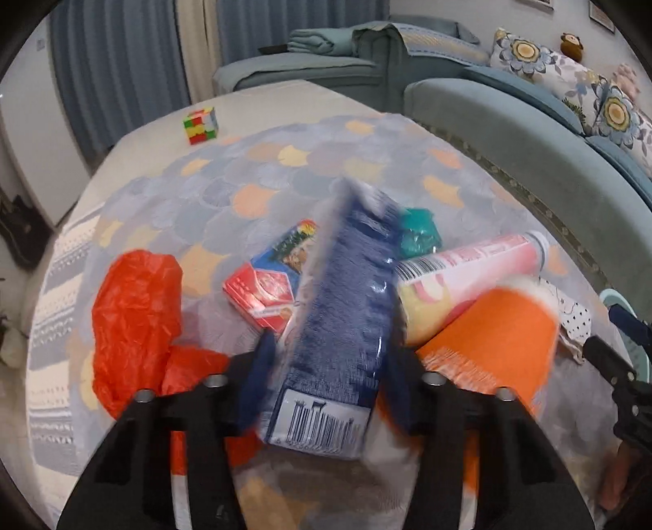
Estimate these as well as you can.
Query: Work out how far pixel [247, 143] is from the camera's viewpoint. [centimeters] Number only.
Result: 33.0
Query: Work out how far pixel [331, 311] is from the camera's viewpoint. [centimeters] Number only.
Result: 10.2
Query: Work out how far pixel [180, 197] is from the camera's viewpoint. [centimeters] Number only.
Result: 26.1
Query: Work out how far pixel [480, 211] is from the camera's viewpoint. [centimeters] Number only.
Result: 24.1
